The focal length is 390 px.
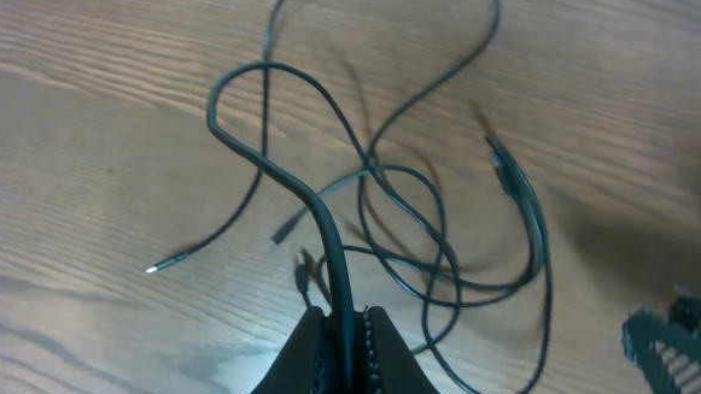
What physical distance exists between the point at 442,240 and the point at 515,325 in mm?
93

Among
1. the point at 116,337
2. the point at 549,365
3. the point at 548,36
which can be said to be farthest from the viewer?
the point at 548,36

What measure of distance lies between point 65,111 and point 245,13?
0.205 metres

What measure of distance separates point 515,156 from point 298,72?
0.218 m

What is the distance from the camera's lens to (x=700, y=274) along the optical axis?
1.083 feet

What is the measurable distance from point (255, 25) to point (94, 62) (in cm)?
16.9

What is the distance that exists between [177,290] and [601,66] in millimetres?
442

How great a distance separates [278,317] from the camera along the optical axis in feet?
1.121

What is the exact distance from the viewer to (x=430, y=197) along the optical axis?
0.352 metres

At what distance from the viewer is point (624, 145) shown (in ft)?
1.153

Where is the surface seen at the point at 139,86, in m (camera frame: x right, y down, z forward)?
(-0.211, -0.111, 0.385)

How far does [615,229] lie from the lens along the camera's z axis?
34.0cm

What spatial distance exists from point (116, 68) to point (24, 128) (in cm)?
10.8

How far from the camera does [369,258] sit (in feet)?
1.135

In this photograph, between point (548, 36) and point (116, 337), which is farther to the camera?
point (548, 36)

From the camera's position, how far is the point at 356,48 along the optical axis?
0.380 m

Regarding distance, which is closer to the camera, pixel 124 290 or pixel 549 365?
pixel 549 365

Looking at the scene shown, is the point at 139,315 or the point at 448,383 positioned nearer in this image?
the point at 448,383

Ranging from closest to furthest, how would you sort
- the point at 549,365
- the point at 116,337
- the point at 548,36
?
the point at 549,365
the point at 116,337
the point at 548,36

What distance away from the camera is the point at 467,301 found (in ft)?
1.102

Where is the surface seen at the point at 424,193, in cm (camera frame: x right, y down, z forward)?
(6.6, -0.3, 35.3)

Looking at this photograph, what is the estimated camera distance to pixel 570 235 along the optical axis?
0.341m

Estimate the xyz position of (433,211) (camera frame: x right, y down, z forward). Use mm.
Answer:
(74, 13, 350)
